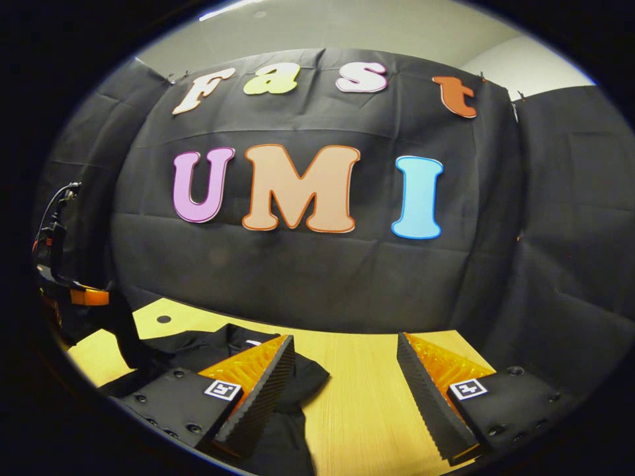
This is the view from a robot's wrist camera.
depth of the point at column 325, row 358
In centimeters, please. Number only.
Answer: 46.9
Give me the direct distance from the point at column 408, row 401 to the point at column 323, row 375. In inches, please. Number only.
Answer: 7.7
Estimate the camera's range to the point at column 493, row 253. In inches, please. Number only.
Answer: 24.1
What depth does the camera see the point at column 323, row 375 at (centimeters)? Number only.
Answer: 38.2
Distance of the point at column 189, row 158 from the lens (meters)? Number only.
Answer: 0.677
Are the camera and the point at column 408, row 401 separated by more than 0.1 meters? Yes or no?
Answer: yes
